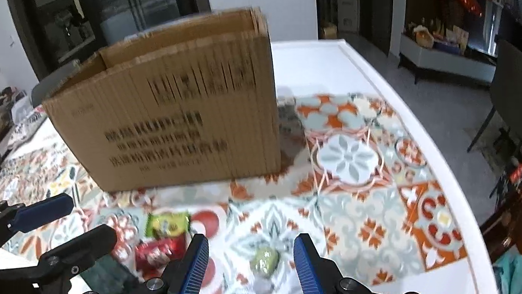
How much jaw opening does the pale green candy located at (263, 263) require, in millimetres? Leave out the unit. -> 21
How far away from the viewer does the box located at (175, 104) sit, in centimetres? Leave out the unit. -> 17.8
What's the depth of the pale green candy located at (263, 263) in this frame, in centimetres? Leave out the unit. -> 19.3
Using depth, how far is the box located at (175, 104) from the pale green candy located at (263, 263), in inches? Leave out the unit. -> 6.0
